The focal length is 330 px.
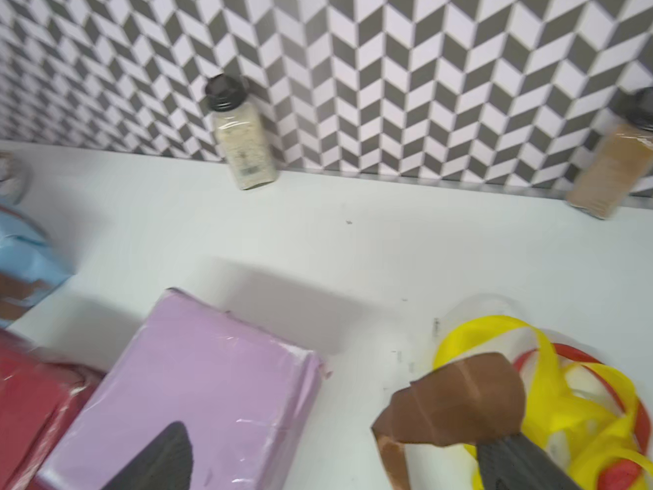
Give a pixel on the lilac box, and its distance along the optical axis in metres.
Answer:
[205, 374], 0.220 metres

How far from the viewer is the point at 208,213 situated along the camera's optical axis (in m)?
0.41

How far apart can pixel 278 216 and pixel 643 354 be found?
14.15 inches

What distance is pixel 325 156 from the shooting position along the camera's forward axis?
0.41m

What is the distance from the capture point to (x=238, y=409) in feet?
0.68

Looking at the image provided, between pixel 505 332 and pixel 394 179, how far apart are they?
0.20 metres

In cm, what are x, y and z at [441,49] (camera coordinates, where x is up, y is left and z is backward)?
(16.2, -10.1, -29.9)

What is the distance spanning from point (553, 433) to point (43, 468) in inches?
13.59

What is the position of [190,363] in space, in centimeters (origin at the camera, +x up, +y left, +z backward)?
(-7.7, 9.4, -22.4)

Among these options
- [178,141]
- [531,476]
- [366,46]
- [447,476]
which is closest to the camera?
[531,476]

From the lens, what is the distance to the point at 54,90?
0.43 metres

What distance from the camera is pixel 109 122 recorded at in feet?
1.47

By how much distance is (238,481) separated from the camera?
18.8 cm

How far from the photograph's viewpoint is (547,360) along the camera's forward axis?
0.28 m

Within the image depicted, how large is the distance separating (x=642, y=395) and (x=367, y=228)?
0.26 m

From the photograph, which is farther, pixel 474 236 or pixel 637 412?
pixel 474 236

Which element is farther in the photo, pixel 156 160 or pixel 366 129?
pixel 156 160

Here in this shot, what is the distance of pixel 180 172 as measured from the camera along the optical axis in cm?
45.0

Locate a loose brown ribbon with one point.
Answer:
(455, 400)
